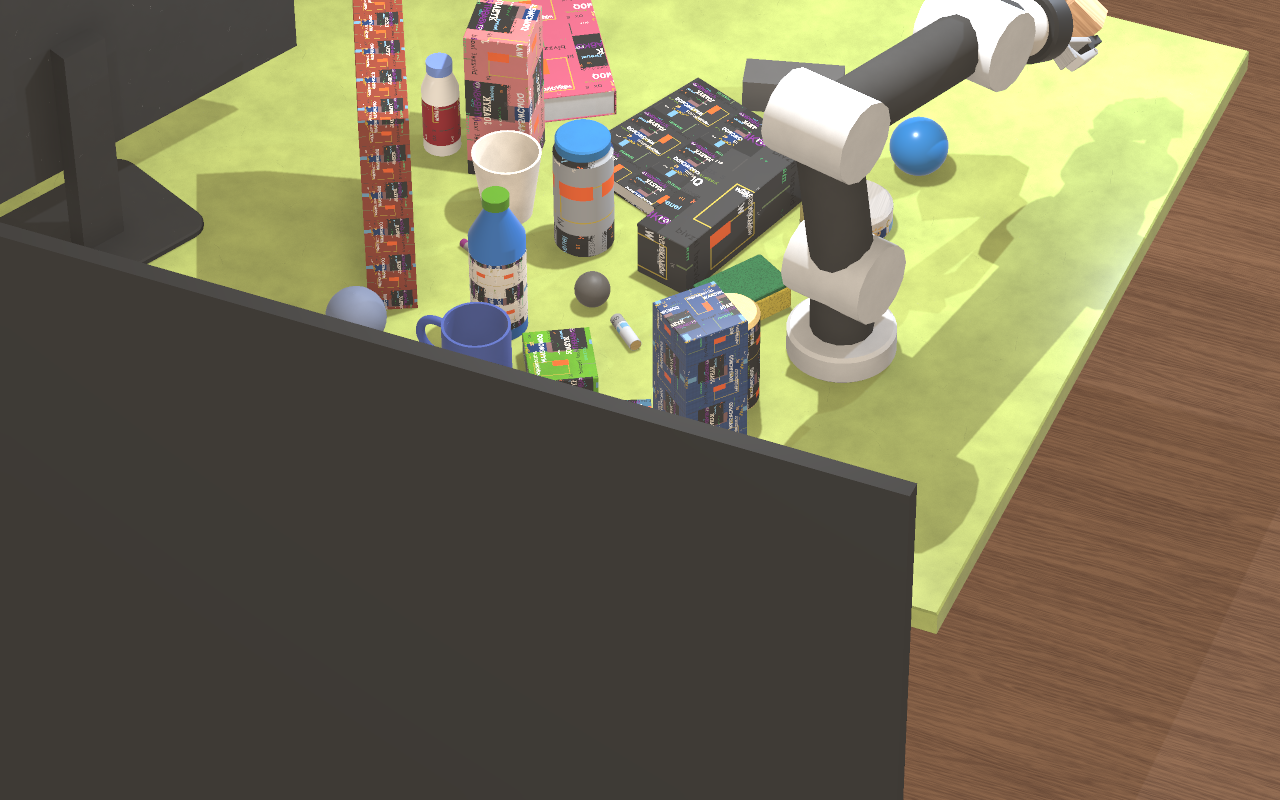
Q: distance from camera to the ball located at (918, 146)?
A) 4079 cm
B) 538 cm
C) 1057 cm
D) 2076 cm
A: B
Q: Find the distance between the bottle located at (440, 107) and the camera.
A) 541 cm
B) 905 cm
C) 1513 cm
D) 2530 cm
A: A
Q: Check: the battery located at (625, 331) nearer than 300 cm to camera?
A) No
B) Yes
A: A
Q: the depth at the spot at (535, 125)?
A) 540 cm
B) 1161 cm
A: A
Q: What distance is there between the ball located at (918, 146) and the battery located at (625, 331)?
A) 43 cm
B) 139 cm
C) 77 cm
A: A
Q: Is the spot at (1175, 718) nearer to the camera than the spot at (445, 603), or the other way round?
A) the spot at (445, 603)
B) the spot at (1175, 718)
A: A
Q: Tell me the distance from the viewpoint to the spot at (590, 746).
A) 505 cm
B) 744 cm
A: A
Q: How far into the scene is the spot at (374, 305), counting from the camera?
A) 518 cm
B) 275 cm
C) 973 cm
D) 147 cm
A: A
